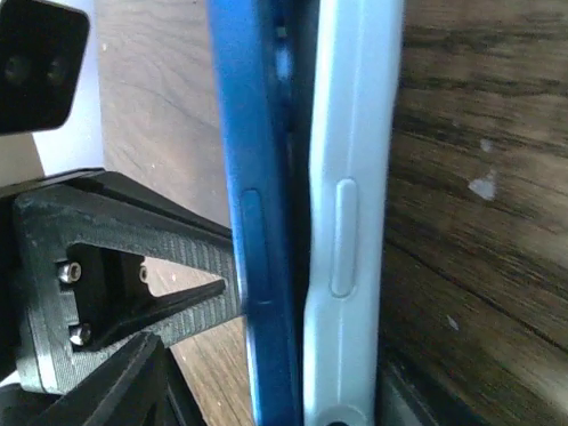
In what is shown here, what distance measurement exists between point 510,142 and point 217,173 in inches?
5.64

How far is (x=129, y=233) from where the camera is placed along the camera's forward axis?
12.7cm

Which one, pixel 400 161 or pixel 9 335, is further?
pixel 9 335

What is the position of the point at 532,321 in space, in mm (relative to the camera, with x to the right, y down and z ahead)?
(44, 19, 82)

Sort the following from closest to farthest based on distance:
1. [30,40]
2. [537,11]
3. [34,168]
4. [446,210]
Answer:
[537,11], [446,210], [30,40], [34,168]

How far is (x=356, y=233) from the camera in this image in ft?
0.22

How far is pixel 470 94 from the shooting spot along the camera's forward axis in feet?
0.28

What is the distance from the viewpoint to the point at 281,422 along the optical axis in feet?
0.28

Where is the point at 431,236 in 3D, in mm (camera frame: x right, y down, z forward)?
(32, 5, 99)

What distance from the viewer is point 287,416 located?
0.08 metres

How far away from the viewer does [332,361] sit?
7.3 centimetres

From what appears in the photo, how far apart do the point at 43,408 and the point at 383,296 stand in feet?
1.03

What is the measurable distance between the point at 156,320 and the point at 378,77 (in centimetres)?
10.4

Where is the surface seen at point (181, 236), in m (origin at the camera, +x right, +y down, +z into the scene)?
(-0.030, 0.007, 0.130)

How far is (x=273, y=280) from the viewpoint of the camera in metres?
0.08

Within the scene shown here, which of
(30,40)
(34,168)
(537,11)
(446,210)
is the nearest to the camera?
(537,11)

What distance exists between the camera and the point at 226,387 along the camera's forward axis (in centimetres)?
23.2

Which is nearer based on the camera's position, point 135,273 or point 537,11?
point 537,11

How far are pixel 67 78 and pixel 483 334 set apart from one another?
143 millimetres

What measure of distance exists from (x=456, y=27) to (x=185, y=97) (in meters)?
0.17

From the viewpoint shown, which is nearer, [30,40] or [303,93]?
[303,93]

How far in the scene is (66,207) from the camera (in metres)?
0.12

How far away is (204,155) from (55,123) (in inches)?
3.13
